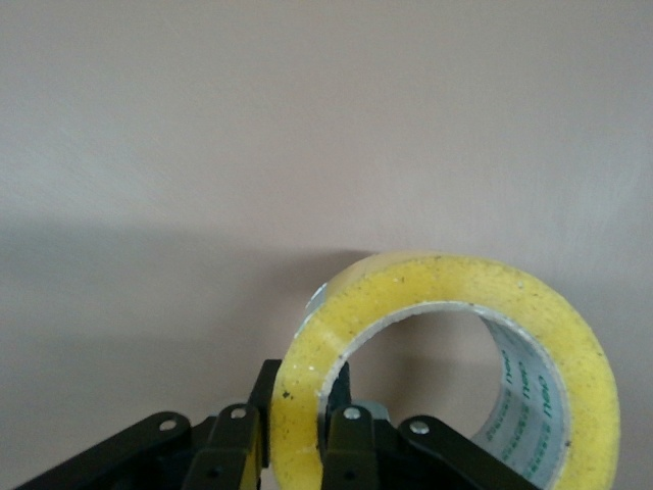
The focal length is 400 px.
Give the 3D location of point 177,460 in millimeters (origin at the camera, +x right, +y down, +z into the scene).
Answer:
(-41, 57, 106)

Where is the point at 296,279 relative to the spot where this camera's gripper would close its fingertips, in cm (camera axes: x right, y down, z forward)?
(-0.7, -4.6, 4.6)

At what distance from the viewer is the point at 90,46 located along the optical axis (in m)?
0.201

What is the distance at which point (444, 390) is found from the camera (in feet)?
0.702

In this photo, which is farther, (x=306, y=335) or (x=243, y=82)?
(x=243, y=82)

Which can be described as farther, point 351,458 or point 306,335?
point 306,335

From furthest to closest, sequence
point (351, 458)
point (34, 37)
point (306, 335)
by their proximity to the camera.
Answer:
point (34, 37)
point (306, 335)
point (351, 458)

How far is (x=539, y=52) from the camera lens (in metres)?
0.218

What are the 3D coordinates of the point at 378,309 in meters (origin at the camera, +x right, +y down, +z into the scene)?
(0.015, 0.018, 0.119)

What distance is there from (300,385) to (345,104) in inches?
5.90

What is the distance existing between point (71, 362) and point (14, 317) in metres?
0.037

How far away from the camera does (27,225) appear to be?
20.1cm

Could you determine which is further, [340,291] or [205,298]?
[205,298]

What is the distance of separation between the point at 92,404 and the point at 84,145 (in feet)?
0.443

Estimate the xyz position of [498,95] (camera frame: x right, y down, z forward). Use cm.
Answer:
(9.3, -8.5, 21.7)

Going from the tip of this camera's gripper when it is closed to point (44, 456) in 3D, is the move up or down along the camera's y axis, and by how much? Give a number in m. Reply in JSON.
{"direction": "down", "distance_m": 0.045}

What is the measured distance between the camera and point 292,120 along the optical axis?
20.9cm

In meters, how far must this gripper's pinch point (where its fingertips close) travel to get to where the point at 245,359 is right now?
0.057

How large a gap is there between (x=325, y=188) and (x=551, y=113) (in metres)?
0.133

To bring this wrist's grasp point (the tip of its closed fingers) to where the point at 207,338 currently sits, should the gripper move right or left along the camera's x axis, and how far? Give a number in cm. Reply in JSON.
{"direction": "left", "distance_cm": 5.4}

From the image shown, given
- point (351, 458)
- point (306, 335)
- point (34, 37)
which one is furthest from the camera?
point (34, 37)

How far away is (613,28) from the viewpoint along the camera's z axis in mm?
220

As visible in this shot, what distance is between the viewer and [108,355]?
0.673 ft

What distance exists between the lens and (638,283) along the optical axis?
0.735 ft

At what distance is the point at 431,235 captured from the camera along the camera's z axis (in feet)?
0.705

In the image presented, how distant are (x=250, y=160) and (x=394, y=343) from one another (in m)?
0.123

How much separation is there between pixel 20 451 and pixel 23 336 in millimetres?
60
